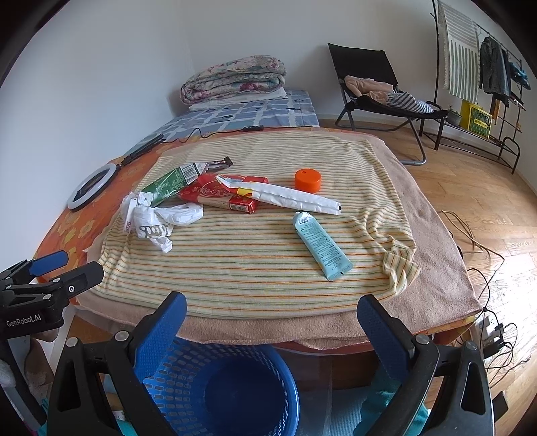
**What is the distance between the camera and the orange cap in mm? Answer in a sentence.**
From the lens, the orange cap is about 330 mm away.

**How do the crumpled white plastic bag and the red packet compare, which is closer to the camera? Answer in a sentence.**
Of the crumpled white plastic bag and the red packet, the one in front from the camera's view is the crumpled white plastic bag.

**What's the end-to-end length of the pale blue tube in mm? Answer in a sentence.**
Based on the photo, the length of the pale blue tube is estimated at 101 mm.

